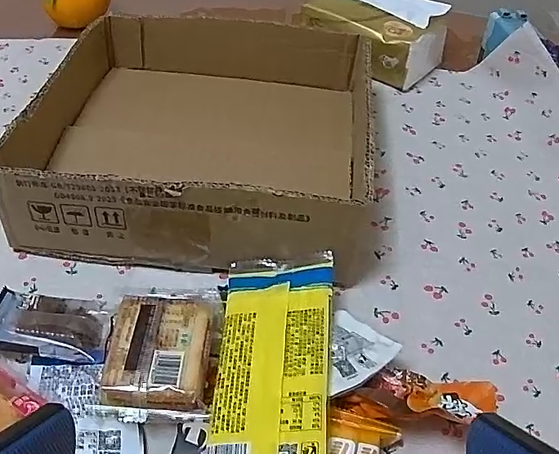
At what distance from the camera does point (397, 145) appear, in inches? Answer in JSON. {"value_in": 21.3}
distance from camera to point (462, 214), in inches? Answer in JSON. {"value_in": 19.1}
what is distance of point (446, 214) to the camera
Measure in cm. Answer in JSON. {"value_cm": 48.3}
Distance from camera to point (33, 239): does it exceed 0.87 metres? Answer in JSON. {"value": false}
